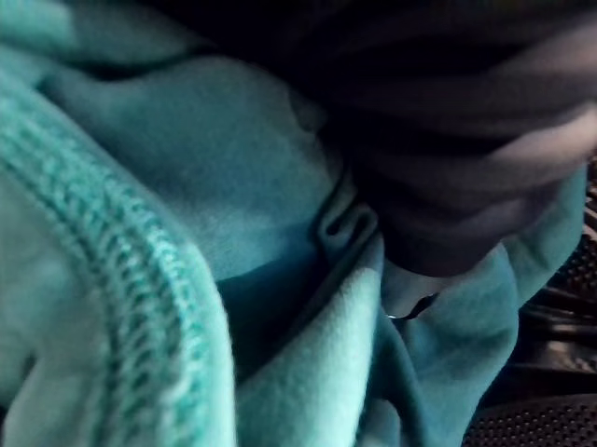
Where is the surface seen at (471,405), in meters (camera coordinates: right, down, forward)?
(0.059, 0.062, 0.100)

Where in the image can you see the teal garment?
(187,233)

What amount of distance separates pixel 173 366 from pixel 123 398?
0.01 metres

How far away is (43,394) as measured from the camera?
0.07 m

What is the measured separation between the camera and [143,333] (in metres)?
0.07

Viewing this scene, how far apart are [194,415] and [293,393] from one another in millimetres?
27

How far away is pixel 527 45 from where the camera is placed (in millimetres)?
59

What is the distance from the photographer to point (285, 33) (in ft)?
0.23

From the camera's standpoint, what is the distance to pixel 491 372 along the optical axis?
107 mm

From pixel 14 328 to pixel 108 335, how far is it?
0.94 inches

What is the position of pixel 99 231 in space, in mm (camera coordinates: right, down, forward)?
(-54, 0, 75)

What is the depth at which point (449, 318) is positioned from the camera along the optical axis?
0.11 m

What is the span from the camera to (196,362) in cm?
6.9

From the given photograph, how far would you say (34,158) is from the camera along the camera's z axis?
7.0 centimetres

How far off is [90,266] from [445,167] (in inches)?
4.11
